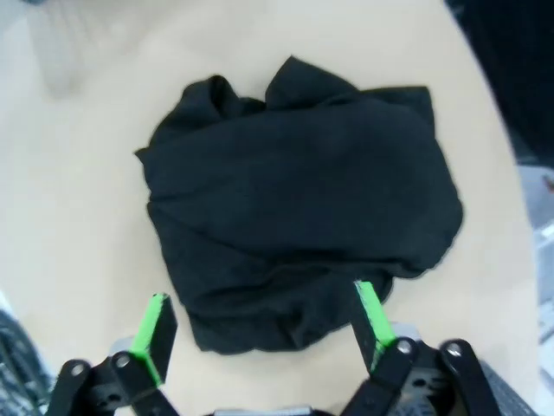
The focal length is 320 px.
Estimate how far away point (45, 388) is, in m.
0.32
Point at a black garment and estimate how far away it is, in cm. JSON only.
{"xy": [316, 188], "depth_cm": 21.1}
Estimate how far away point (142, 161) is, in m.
0.23
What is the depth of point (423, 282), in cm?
27.7
